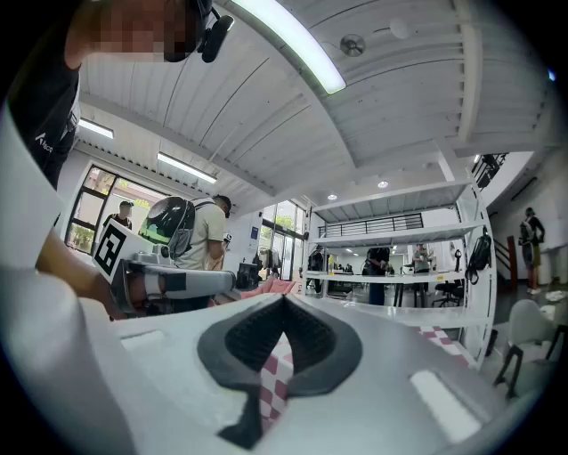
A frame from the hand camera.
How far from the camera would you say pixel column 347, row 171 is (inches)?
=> 89.3
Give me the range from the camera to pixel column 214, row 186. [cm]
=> 364.2
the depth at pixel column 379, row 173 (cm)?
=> 200.4
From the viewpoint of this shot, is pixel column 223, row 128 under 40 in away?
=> no
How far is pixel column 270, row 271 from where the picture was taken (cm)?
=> 600.3
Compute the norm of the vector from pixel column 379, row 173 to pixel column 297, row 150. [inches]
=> 60.1
